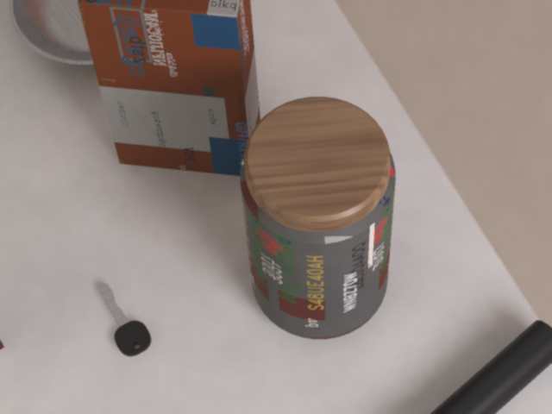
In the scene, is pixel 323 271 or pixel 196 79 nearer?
pixel 323 271

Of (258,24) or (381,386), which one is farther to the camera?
(258,24)

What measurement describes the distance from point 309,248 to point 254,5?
28.3cm

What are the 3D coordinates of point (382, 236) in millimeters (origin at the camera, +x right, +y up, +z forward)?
(57, -16, 748)

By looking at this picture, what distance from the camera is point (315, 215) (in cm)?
70.1

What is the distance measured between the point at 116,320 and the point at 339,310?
5.52 inches

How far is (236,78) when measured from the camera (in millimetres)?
788

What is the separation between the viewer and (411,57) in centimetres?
192.1

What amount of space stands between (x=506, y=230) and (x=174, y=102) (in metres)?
1.034

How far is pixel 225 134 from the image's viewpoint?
2.763 ft

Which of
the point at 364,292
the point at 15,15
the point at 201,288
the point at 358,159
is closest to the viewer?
the point at 358,159

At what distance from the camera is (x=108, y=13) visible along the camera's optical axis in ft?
2.459

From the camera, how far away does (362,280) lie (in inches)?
30.32

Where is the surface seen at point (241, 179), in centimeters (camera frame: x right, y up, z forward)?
(-1.8, 1.4, 73.4)

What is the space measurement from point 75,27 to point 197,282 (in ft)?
0.695

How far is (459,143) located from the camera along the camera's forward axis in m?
1.851

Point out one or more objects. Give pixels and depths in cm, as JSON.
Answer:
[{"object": "box", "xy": [176, 80], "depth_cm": 79.8}, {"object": "key", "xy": [126, 328], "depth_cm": 83.3}]

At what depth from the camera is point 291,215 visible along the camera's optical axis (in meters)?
0.702
